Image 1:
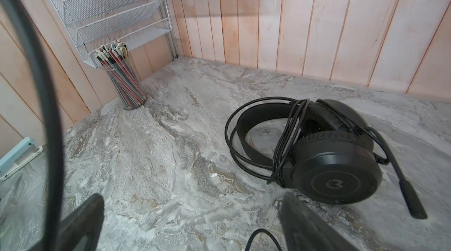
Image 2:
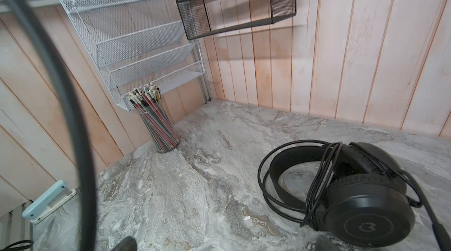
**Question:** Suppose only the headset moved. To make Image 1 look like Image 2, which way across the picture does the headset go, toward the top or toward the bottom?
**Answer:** toward the bottom

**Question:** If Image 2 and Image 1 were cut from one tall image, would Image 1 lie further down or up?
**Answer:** down

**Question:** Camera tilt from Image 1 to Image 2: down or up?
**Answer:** up

